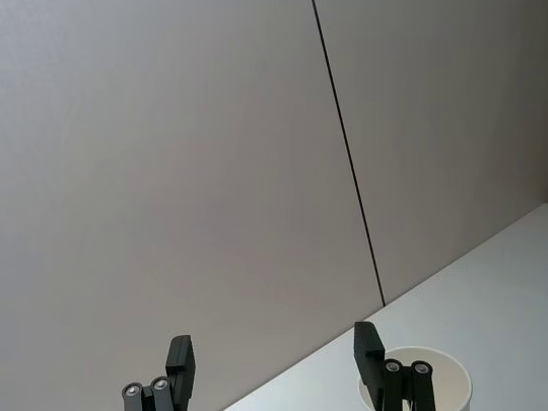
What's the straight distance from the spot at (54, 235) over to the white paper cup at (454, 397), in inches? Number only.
16.5
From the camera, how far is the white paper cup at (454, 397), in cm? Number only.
33.7
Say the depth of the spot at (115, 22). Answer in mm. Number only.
420
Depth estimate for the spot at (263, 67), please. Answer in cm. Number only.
51.3
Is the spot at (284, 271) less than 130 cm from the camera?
Yes
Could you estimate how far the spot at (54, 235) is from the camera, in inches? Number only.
16.5
